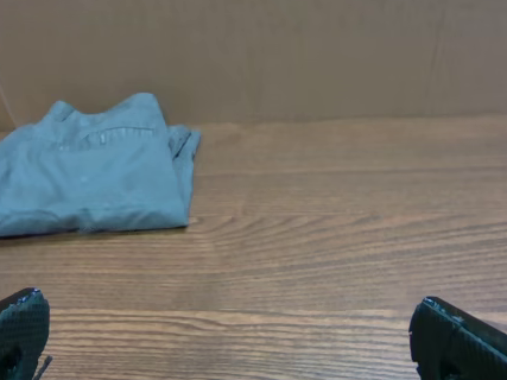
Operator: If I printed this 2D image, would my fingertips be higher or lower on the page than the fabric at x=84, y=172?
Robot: Lower.
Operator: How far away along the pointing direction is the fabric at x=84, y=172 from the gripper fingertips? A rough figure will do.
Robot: About 32 centimetres.
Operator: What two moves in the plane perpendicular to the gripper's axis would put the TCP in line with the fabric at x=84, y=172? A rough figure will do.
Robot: Left by 17 centimetres, down by 12 centimetres.
